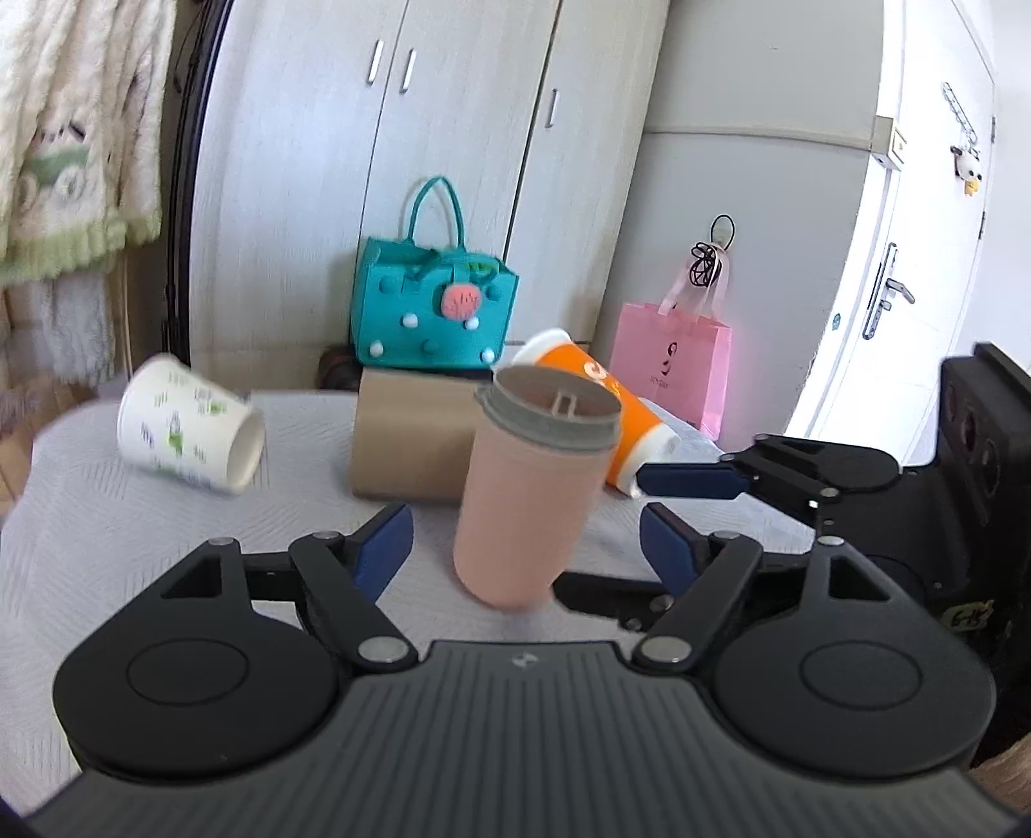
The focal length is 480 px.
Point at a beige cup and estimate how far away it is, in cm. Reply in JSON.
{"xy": [546, 440], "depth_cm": 18.4}
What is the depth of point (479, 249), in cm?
106.2
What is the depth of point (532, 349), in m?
0.386
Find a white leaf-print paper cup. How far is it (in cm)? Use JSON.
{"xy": [184, 426], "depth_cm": 22.0}
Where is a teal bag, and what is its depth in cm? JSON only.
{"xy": [424, 309], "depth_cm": 83.6}
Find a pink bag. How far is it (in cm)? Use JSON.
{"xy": [671, 353], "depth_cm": 104.4}
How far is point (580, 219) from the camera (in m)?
1.174
